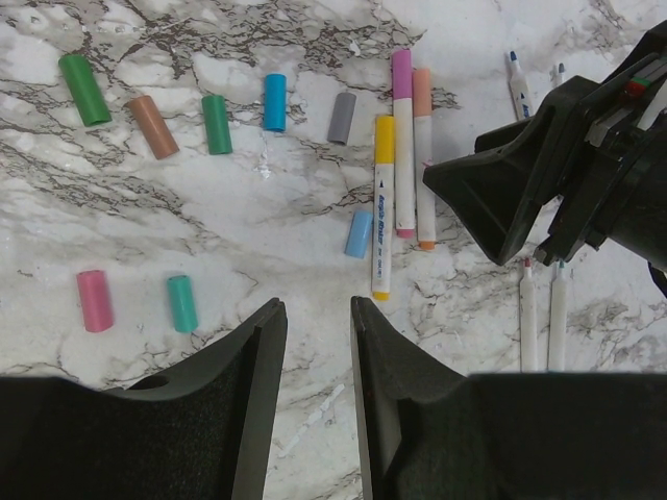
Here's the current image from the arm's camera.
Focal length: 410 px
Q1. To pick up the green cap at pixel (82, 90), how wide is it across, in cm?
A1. 1.3 cm.

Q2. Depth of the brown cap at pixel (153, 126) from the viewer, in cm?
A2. 20.4 cm.

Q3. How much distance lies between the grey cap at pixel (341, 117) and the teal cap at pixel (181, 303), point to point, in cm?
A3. 14.5 cm.

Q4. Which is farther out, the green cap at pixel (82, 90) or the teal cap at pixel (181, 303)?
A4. The teal cap.

